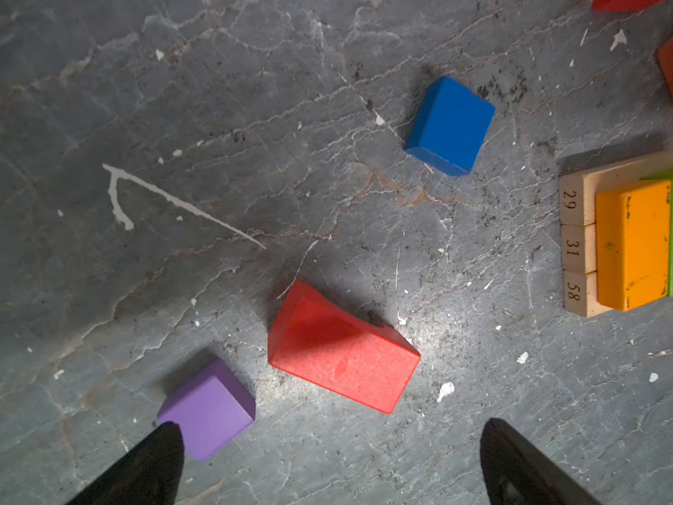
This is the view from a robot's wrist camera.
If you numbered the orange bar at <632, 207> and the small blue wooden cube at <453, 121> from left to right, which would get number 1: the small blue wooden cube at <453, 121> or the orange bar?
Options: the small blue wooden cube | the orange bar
the small blue wooden cube
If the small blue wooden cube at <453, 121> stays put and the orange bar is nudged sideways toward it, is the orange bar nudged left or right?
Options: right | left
left
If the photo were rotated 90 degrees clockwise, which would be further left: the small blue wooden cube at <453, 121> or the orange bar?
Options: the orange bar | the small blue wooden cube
the orange bar
